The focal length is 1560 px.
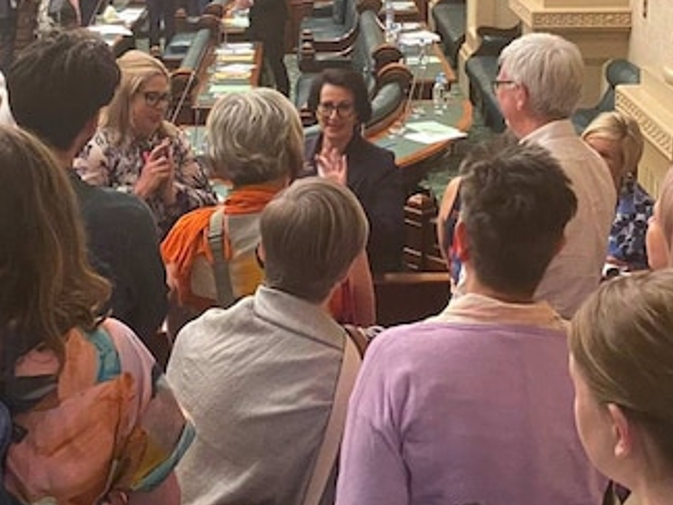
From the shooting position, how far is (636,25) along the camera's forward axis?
31.0 ft

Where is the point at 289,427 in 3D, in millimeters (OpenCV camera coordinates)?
(-82, 307, 2740)

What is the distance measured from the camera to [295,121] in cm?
389

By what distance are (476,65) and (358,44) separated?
105cm

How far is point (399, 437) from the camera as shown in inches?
89.4

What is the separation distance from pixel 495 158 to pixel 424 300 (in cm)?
246

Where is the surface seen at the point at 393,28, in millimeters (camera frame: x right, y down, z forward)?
(422, -1662, 11558)

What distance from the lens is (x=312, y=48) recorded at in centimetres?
1174

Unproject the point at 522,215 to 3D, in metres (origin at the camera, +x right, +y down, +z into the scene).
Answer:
(0.28, -0.06, 2.35)

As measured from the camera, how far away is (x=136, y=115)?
4616mm

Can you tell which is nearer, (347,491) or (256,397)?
(347,491)

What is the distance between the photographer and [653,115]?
5947 millimetres

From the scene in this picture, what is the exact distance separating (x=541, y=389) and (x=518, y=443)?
0.09m

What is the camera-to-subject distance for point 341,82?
4898 mm

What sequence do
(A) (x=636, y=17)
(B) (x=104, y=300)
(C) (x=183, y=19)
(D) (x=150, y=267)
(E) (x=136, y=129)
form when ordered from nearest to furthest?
1. (B) (x=104, y=300)
2. (D) (x=150, y=267)
3. (E) (x=136, y=129)
4. (A) (x=636, y=17)
5. (C) (x=183, y=19)

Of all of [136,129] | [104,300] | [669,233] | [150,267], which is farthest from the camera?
[136,129]

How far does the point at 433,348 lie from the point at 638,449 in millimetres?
679

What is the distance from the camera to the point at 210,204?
479cm

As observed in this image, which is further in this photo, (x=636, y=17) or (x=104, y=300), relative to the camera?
(x=636, y=17)

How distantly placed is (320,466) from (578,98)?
1.83m

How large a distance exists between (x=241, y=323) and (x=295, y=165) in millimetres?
1193

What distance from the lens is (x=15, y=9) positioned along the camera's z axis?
44.6ft
